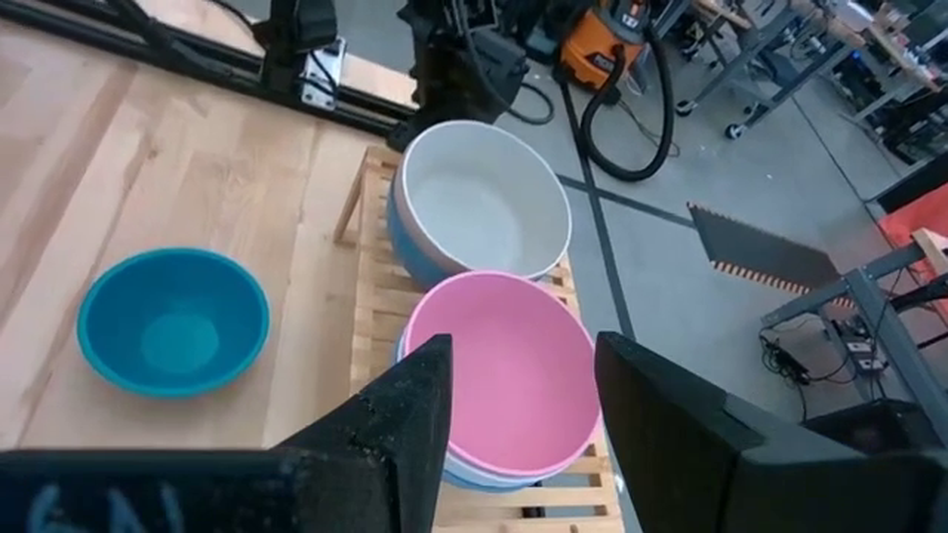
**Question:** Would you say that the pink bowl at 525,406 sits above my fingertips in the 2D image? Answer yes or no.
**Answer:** no

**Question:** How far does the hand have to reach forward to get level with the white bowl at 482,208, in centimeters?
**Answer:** 39.5

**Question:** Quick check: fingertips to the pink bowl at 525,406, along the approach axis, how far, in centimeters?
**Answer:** 20.8

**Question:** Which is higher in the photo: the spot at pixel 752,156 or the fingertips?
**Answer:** the spot at pixel 752,156

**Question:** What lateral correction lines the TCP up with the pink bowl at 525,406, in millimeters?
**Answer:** right by 27

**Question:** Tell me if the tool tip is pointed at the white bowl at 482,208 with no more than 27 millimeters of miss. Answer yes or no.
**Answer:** no

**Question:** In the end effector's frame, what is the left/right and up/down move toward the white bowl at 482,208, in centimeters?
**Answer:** left by 0.5 / down by 6.0

